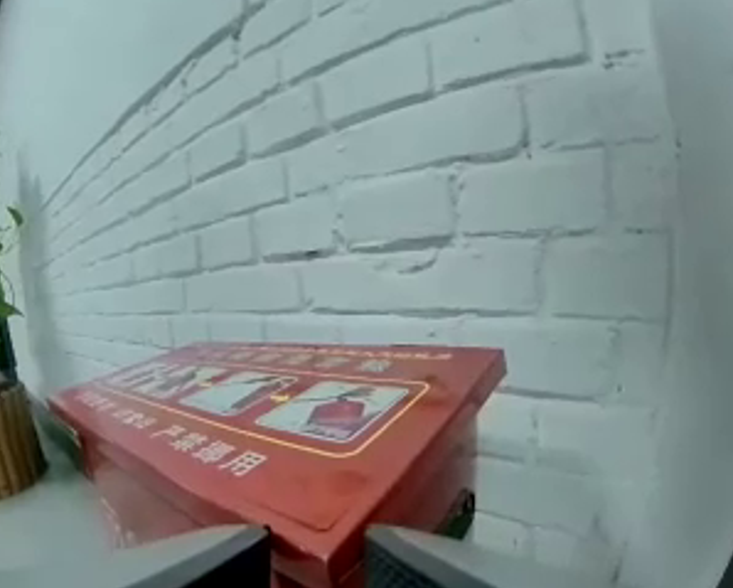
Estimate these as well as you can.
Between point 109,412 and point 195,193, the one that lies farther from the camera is point 195,193.
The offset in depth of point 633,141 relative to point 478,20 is -43 mm.
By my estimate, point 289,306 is 417 mm from the camera.
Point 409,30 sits 305 mm from the camera.
